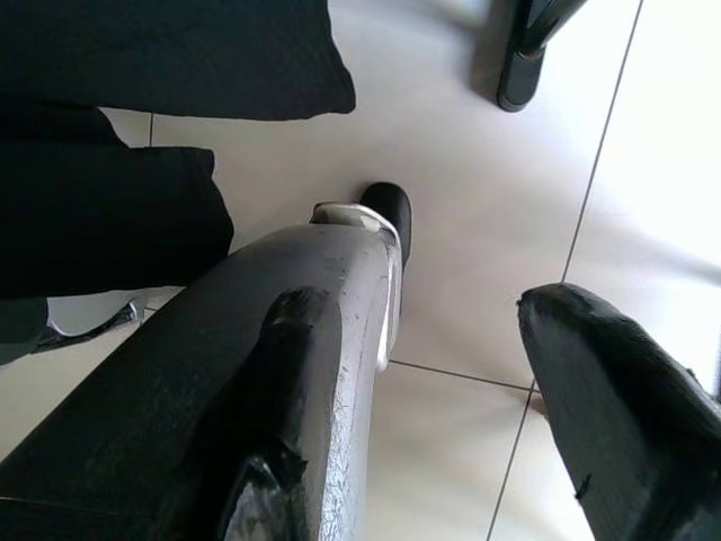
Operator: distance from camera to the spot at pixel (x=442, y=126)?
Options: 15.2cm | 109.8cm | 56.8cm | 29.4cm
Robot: 56.8cm
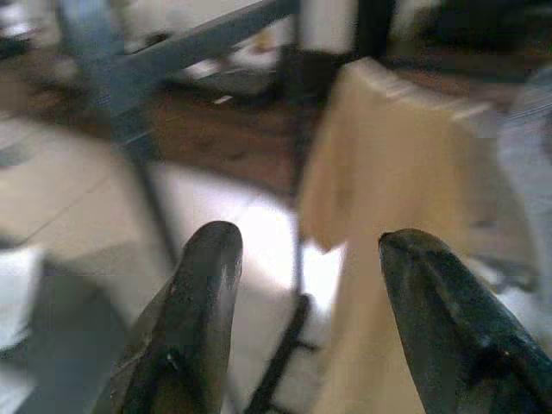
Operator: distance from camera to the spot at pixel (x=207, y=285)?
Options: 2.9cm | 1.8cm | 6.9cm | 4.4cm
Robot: 6.9cm
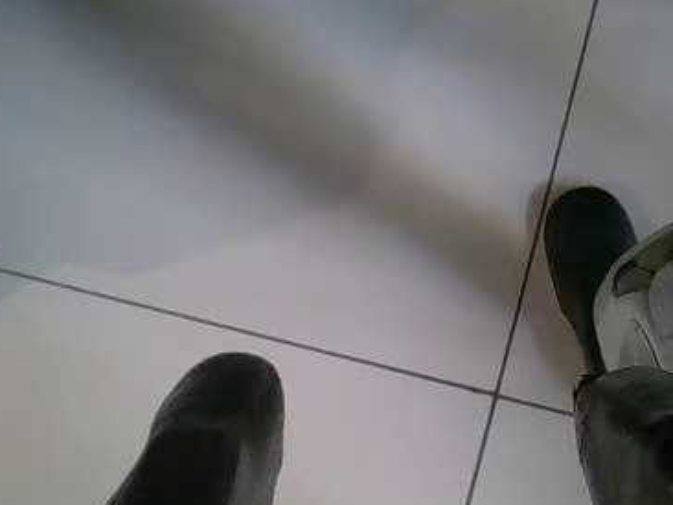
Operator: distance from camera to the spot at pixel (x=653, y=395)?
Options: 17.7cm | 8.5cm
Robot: 8.5cm
